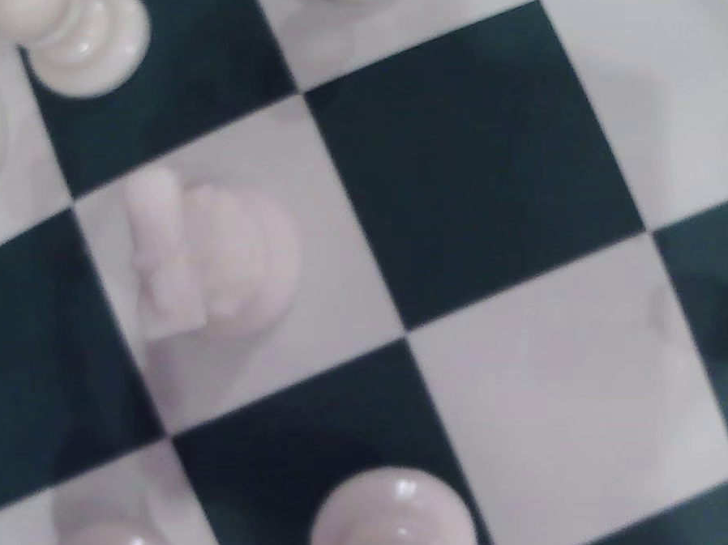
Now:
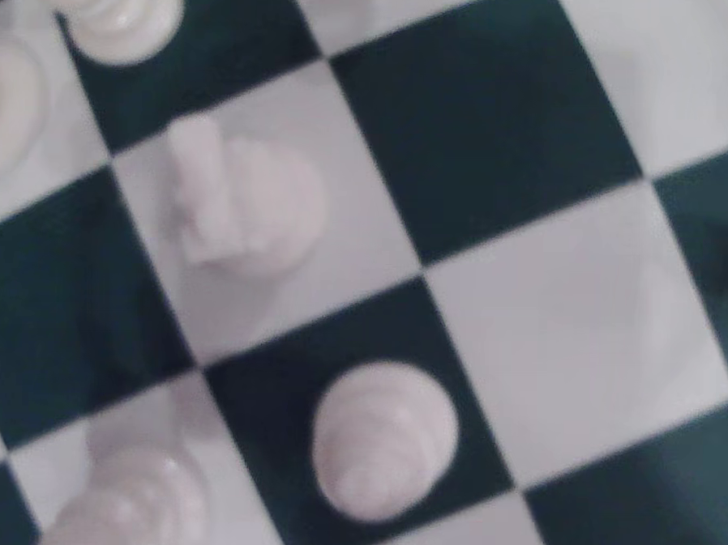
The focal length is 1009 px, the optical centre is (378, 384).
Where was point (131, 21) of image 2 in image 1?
[93, 49]
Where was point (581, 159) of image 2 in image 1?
[577, 206]
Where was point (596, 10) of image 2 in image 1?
[595, 40]
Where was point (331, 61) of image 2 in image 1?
[306, 95]
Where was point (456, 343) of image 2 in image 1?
[440, 412]
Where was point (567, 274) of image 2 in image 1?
[562, 337]
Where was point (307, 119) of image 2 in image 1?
[281, 160]
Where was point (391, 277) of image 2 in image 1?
[371, 340]
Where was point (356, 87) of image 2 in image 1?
[332, 125]
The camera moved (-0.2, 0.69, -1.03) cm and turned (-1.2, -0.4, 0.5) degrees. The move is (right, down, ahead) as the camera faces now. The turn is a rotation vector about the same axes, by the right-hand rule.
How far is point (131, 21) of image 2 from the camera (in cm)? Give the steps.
Same point in image 1: (93, 49)
Lens distortion: too large to triangulate
Estimated depth ≈ 14.0 cm
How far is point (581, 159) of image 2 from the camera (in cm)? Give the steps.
Same point in image 1: (577, 206)
Lens distortion: too large to triangulate
Estimated depth ≈ 14.7 cm
